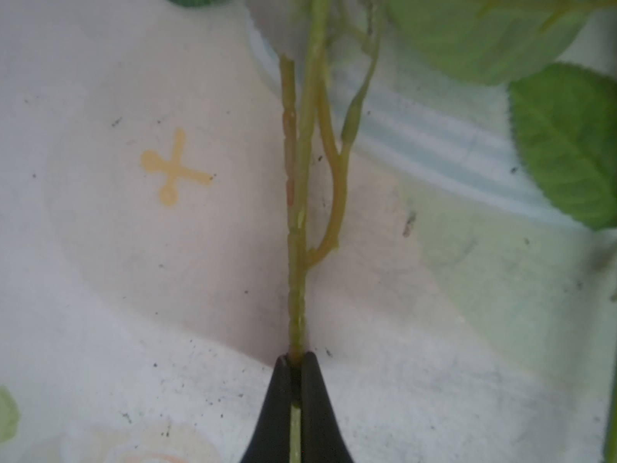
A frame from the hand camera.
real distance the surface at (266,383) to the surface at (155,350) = 45 mm
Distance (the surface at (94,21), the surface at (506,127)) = 127 mm
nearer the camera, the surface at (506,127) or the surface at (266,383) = The surface at (506,127)
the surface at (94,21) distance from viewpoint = 73 mm
